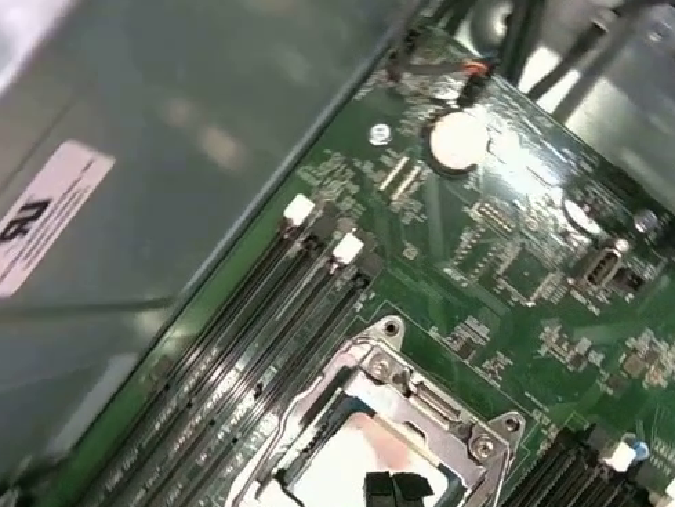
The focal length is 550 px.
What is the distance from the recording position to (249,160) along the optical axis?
6.32 inches

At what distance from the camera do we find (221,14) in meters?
0.094

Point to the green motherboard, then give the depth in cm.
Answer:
(541, 282), 19.5 cm

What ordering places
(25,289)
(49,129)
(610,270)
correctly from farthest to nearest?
(610,270) > (25,289) > (49,129)

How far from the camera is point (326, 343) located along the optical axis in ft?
0.638

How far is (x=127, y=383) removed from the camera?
0.198m

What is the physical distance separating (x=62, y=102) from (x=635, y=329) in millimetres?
192

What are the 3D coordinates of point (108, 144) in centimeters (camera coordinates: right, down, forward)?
(-3.8, -1.8, 9.3)

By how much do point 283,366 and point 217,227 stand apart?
5.5cm

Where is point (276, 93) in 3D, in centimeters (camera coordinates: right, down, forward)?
(-1.5, -4.1, 14.3)

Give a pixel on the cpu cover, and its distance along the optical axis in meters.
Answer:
(442, 409), 0.188 meters

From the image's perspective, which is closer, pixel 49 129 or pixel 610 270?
pixel 49 129

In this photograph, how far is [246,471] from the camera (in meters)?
0.193

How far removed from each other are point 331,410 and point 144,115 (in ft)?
0.416

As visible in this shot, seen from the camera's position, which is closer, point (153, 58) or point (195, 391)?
point (153, 58)

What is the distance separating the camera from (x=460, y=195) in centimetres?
19.7

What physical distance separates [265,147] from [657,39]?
0.159 meters

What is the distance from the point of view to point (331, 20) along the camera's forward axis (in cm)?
14.0

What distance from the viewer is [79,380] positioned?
0.167 m
